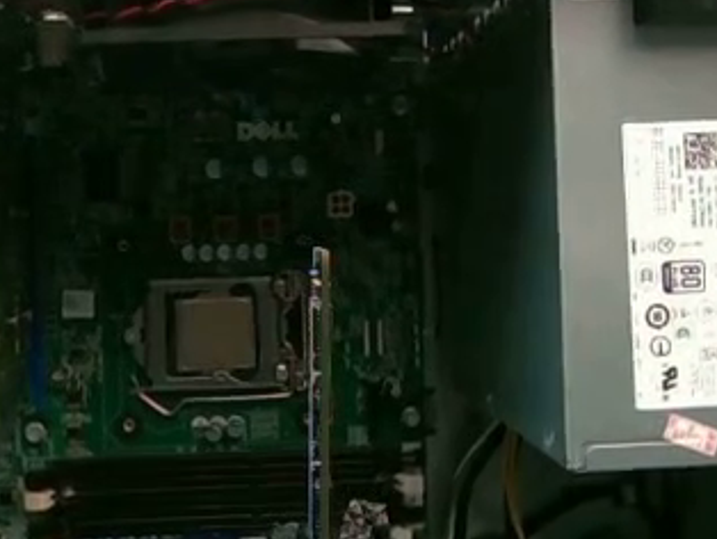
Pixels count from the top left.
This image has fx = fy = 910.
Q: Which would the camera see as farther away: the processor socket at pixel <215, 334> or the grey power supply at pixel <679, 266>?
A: Between the processor socket at pixel <215, 334> and the grey power supply at pixel <679, 266>, the more distant from the lens is the processor socket.
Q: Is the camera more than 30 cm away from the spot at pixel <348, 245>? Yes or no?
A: Yes.
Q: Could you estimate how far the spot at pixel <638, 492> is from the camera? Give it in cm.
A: The camera is separated from the spot at pixel <638, 492> by 41.8 cm.
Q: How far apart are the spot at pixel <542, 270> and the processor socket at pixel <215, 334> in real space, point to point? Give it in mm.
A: The distance from the spot at pixel <542, 270> to the processor socket at pixel <215, 334> is 156 mm.
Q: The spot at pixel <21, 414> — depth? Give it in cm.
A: The z-distance from the camera to the spot at pixel <21, 414> is 36.7 cm.
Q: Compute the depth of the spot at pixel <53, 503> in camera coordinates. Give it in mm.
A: The distance between the lens and the spot at pixel <53, 503> is 359 mm.
